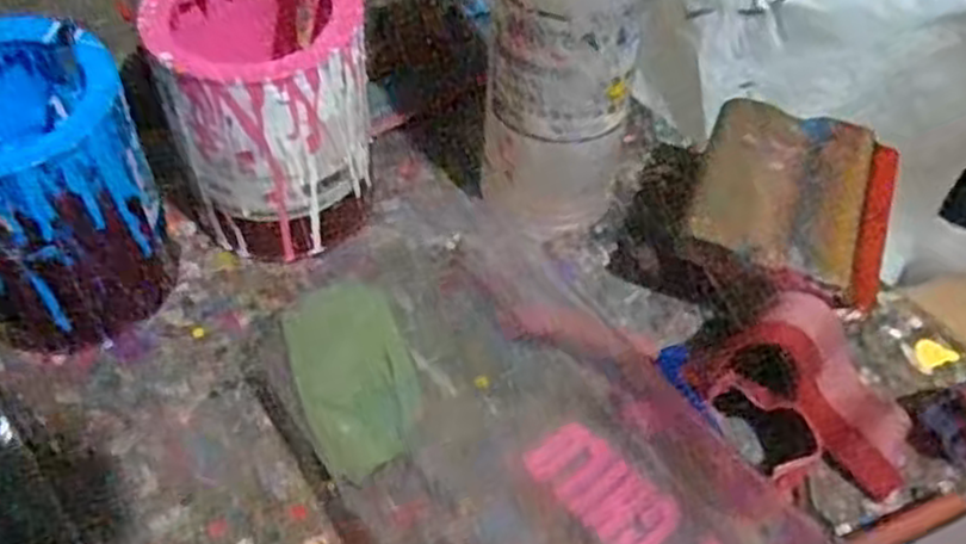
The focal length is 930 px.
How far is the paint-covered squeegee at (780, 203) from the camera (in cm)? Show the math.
Opposite edges: (696, 175), (889, 226)
True span ≈ 10.7 cm
Span in pixels = sqrt((889 - 696)^2 + (226 - 175)^2) = 200 px
Distance from the camera = focal length * true span / span in pixels = 930 * 10.7 / 200 = 49.8 cm
